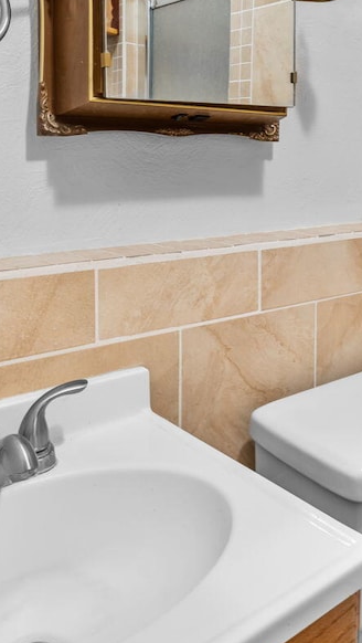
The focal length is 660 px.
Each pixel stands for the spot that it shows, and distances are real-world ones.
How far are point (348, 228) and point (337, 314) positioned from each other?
0.61ft

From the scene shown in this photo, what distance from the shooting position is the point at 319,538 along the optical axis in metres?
0.65

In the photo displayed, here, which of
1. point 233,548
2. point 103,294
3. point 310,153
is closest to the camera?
point 233,548

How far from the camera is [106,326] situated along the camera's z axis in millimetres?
941

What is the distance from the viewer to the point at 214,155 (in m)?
1.10

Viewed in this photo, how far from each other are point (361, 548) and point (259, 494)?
0.14 meters

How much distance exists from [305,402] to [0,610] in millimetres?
546

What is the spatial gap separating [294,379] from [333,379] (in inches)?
4.4

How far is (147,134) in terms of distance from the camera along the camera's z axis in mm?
1015

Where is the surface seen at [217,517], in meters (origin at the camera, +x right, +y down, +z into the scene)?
(0.04, 0.21, 0.73)

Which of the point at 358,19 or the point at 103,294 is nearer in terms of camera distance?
the point at 103,294

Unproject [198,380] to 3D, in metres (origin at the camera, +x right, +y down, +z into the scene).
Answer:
(0.03, 0.09, 1.05)

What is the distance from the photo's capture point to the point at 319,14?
1.20m

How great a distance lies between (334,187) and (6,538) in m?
0.88

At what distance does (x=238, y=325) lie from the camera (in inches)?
42.2

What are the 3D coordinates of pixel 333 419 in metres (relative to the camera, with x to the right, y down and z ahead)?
(0.24, 0.15, 1.03)

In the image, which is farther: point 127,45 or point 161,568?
point 127,45

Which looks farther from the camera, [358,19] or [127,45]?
[358,19]

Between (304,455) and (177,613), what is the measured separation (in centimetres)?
43

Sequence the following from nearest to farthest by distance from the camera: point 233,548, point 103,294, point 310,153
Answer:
point 233,548 < point 103,294 < point 310,153

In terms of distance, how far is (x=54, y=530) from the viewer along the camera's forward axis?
80cm

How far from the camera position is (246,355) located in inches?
43.0

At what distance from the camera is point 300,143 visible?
1213 mm
